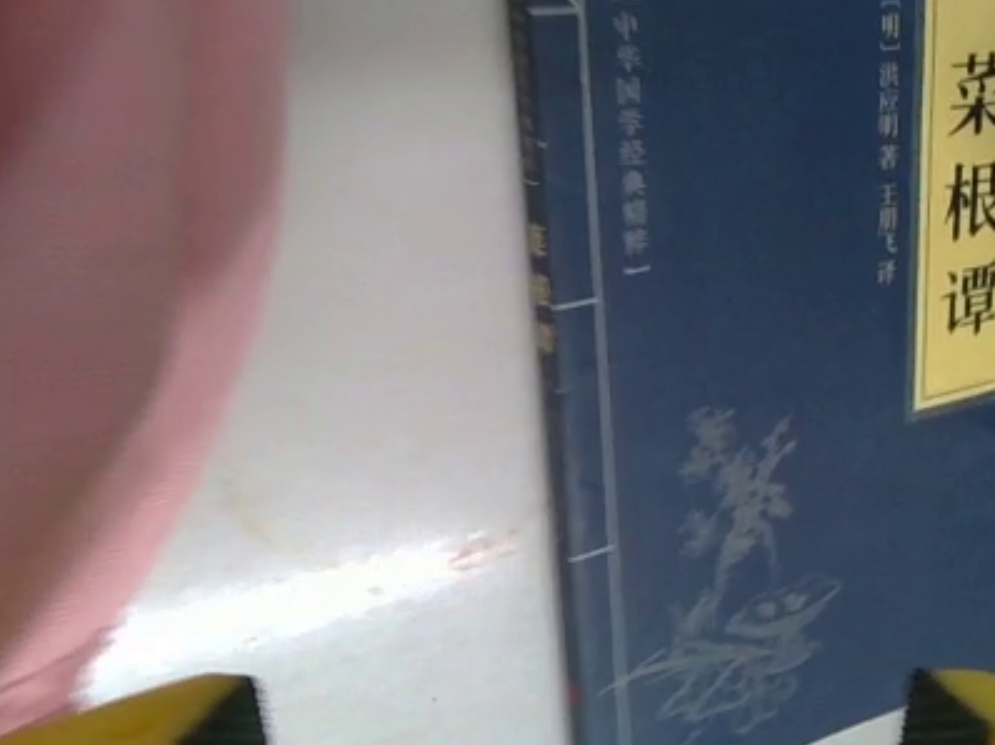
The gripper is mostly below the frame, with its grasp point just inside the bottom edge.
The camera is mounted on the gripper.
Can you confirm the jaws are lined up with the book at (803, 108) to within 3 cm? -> Nope
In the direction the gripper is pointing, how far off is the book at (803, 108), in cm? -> 11.9
